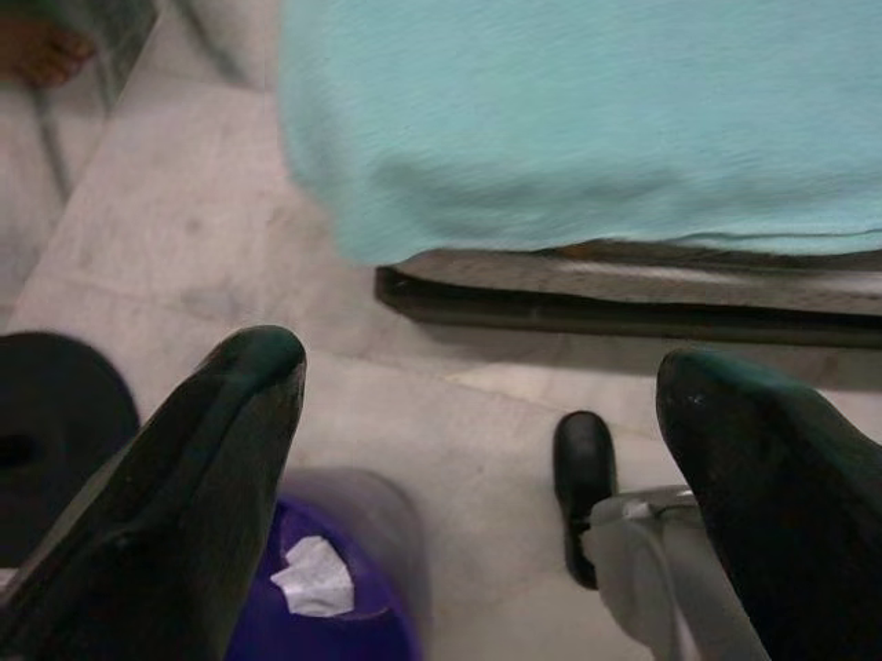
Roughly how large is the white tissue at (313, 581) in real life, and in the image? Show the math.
True size: about 8.7 cm
Edge pixels: (294, 547), (333, 616)
Size in pixels = sqrt((333 - 294)^2 + (616 - 547)^2) = 79 px
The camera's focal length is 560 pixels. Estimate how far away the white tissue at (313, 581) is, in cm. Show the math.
Distance = focal length * true size / size in pixels = 560 * 8.7 / 79 = 61.7 cm
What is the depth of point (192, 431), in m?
0.065
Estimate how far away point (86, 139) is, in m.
0.767
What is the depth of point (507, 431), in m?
0.656
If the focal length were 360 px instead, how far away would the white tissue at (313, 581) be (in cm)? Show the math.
Distance = focal length * true size / size in pixels = 360 * 8.7 / 79 = 39.6 cm
